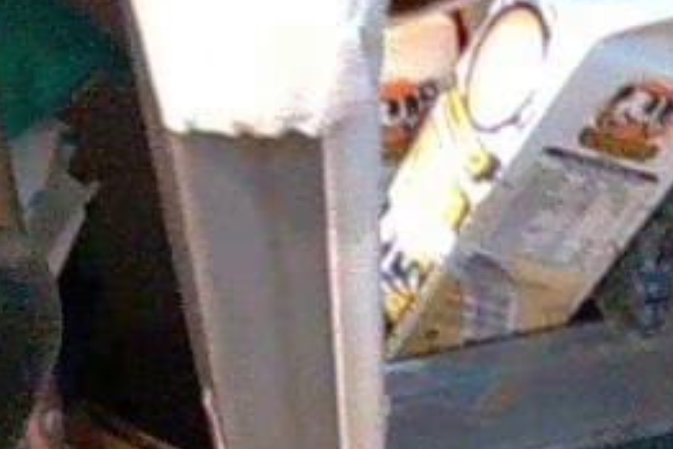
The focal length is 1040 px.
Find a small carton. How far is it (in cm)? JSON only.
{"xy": [594, 78], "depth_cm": 33.9}
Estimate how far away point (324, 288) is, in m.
0.181
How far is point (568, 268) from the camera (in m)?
0.394
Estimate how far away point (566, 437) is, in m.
0.473
